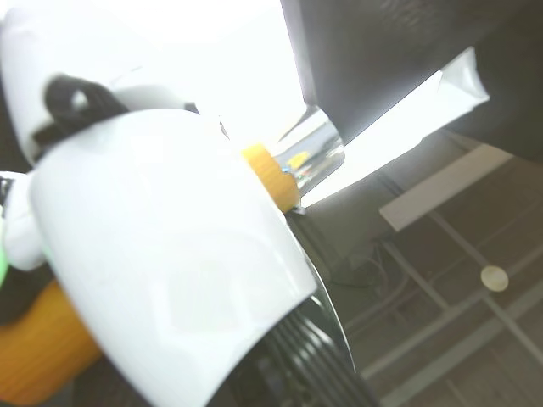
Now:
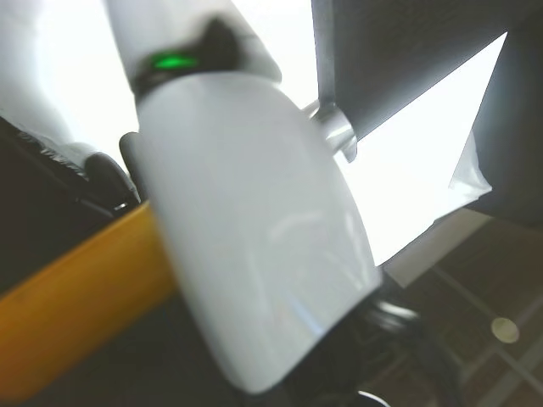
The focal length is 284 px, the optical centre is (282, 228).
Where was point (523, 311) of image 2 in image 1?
[516, 261]
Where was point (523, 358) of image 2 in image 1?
[506, 304]
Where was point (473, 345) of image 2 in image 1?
[461, 291]
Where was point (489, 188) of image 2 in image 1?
[486, 97]
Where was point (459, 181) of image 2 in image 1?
[450, 83]
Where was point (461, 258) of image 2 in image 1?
[462, 205]
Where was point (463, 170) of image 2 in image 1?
[455, 71]
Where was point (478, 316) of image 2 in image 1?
[470, 264]
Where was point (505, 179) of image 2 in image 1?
[508, 86]
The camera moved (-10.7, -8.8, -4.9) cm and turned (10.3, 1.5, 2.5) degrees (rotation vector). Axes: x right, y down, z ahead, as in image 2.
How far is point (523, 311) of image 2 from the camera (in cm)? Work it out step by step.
In image 1: (516, 261)
Lens distortion: too large to triangulate
Depth: about 187.6 cm
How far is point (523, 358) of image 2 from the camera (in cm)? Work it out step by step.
In image 1: (506, 304)
Lens distortion: too large to triangulate
Depth: about 174.5 cm
